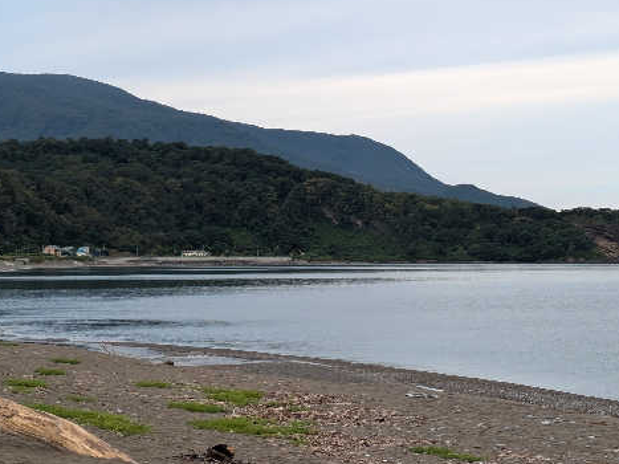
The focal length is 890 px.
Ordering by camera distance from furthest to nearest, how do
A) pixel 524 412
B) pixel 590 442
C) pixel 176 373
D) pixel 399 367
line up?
pixel 399 367
pixel 176 373
pixel 524 412
pixel 590 442

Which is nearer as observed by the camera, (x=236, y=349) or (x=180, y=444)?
(x=180, y=444)

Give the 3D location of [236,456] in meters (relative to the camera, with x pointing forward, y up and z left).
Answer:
(20.16, -5.06, 1.63)

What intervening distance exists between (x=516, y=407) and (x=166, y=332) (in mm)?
42038

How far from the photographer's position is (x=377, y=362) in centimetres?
5316

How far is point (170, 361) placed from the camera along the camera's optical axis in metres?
45.1

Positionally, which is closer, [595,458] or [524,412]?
[595,458]

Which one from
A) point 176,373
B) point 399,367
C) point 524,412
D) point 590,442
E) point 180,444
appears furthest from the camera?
point 399,367

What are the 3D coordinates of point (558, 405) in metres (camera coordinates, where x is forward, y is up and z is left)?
(35.53, -7.03, -10.12)

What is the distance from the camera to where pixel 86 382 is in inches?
1217

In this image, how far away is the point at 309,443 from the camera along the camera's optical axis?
22.3 metres

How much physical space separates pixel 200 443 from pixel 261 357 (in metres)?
31.0

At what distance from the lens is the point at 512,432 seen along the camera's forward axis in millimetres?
26318

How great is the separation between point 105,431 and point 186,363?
81.2ft

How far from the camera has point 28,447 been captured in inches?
713

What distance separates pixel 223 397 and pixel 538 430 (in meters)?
10.1

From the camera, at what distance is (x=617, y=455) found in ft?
76.2

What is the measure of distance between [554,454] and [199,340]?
4314 cm

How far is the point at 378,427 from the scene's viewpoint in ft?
84.5

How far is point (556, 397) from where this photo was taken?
3841 centimetres

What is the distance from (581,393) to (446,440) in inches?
750

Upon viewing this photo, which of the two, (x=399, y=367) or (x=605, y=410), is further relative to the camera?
(x=399, y=367)

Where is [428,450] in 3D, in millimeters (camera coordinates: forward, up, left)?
(22445, -5544, -3036)
